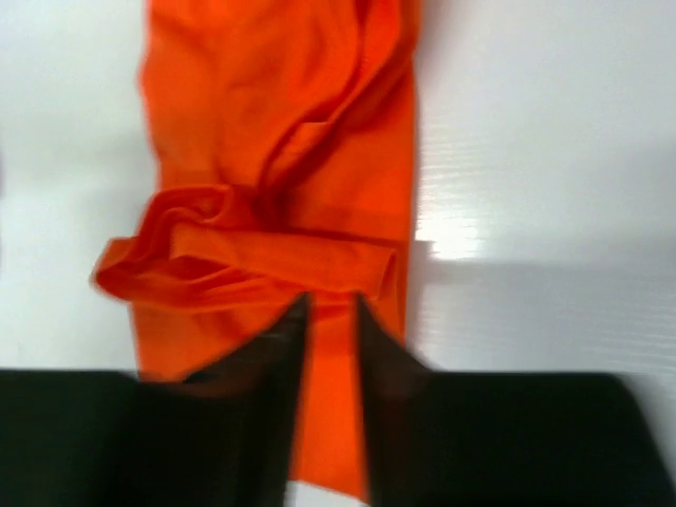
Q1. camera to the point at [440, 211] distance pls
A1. 23.5 centimetres.

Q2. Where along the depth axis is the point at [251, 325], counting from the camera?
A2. 25.8 centimetres.

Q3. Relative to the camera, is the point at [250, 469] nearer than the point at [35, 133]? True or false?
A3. True.

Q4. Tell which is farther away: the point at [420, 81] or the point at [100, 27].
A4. The point at [100, 27].

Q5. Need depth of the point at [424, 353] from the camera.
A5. 24.1 centimetres.

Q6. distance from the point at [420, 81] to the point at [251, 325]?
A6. 17.7 centimetres.

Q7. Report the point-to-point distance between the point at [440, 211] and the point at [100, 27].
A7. 32.7 centimetres.

